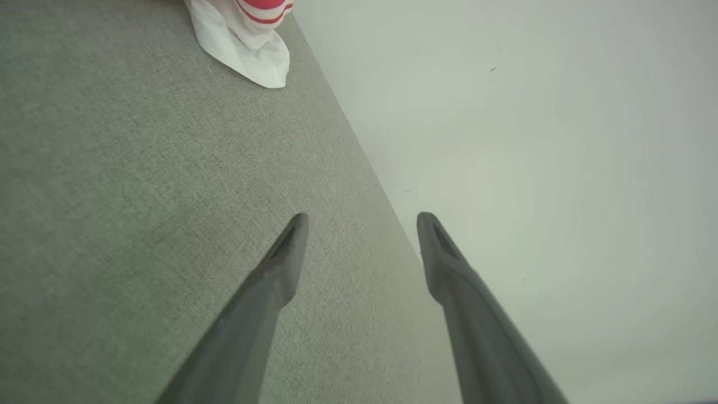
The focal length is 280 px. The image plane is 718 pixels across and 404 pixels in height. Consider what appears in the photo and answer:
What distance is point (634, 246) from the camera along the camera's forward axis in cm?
64.3

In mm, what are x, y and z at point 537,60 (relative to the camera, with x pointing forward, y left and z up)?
(477, -313, 276)

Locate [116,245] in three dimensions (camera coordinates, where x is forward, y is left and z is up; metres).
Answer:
(0.116, 0.108, -0.014)

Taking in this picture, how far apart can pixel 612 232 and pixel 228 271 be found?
0.827 m

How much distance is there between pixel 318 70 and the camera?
0.362 meters

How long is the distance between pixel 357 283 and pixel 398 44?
0.445 m

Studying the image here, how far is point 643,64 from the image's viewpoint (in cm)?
45.3

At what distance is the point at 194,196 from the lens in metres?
0.150

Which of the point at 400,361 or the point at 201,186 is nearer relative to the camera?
the point at 201,186

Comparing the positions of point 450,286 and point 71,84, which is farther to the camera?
point 71,84

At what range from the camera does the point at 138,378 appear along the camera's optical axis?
11.3 cm

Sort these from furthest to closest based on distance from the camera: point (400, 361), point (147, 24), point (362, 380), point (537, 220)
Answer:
point (537, 220)
point (400, 361)
point (362, 380)
point (147, 24)

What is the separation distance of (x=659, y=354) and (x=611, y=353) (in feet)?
0.490

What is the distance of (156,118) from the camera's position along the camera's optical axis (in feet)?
0.466

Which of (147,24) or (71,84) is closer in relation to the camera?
(71,84)

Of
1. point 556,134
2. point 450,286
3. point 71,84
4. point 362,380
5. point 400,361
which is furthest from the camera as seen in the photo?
point 556,134

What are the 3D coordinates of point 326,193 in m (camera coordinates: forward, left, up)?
(0.268, 0.034, 0.021)

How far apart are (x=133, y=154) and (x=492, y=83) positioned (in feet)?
1.845

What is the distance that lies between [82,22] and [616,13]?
0.675 metres

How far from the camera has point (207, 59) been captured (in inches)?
7.09

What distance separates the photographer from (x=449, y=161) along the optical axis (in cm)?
60.2

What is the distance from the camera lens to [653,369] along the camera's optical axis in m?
0.876

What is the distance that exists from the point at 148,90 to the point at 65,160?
57 millimetres
